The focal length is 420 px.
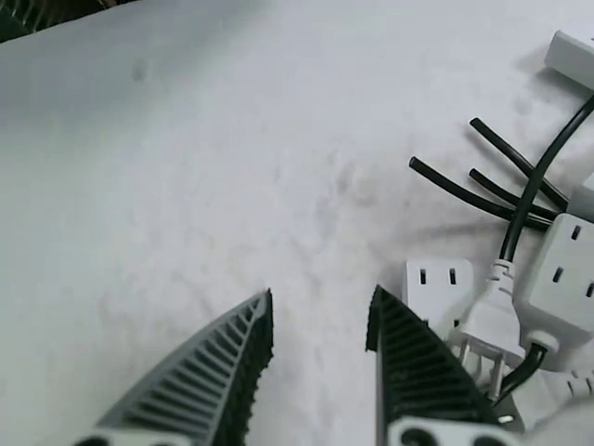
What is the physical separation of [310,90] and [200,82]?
0.074m

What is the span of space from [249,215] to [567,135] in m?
0.151

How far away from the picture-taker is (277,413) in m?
0.167

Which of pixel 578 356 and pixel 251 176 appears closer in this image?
pixel 578 356

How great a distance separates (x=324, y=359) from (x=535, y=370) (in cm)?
7.6

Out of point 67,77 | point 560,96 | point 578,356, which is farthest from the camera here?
point 67,77

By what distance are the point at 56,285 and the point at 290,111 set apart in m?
0.155

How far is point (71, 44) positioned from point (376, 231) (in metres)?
0.288

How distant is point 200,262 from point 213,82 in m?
0.121

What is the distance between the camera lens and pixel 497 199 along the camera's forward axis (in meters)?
0.190

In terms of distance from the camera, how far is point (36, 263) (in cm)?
23.0

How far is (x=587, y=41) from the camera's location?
0.662 ft

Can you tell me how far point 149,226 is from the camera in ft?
0.735

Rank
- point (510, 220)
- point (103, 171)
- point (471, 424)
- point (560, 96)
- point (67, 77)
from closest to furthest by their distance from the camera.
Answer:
point (471, 424), point (510, 220), point (560, 96), point (103, 171), point (67, 77)

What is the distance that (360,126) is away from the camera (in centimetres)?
22.0

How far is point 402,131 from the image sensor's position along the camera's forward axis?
21.2 cm

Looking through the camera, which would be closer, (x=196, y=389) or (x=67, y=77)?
(x=196, y=389)

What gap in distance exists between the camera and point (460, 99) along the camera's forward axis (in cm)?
21.2

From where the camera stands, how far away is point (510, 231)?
6.72 inches

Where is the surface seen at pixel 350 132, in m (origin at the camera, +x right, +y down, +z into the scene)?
(0.033, -0.045, 0.221)

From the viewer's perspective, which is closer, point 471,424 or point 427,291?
point 471,424

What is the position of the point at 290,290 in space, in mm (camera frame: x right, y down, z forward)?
(1, 32, 189)

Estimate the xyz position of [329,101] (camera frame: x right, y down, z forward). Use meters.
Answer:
(0.023, -0.064, 0.233)
